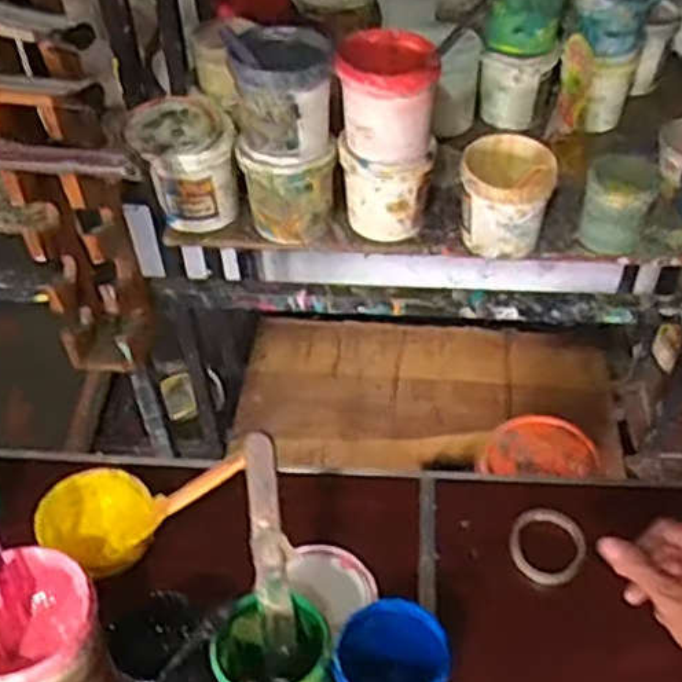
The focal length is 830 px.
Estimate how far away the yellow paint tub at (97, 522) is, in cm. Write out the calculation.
Edges: (46, 492), (143, 555)
True span: about 12.3 cm
Span in pixels = sqrt((143 - 46)^2 + (555 - 492)^2) = 116 px
Depth = focal length * true span / span in pixels = 830 * 12.3 / 116 = 88.0 cm
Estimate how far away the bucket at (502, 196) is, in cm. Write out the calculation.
Edges: (508, 133), (508, 259)
True span: about 17.1 cm
Span in pixels = 259 - 133 = 126 px
Depth = focal length * true span / span in pixels = 830 * 17.1 / 126 = 112.6 cm
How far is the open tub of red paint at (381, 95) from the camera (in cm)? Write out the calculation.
Edges: (387, 28), (387, 164)
True span: about 17.6 cm
Span in pixels = 164 - 28 = 136 px
Depth = focal length * true span / span in pixels = 830 * 17.6 / 136 = 107.4 cm
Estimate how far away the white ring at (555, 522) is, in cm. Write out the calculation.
Edges: (546, 508), (546, 587)
True span: about 9.1 cm
Span in pixels = 587 - 508 = 79 px
Depth = focal length * true span / span in pixels = 830 * 9.1 / 79 = 95.6 cm
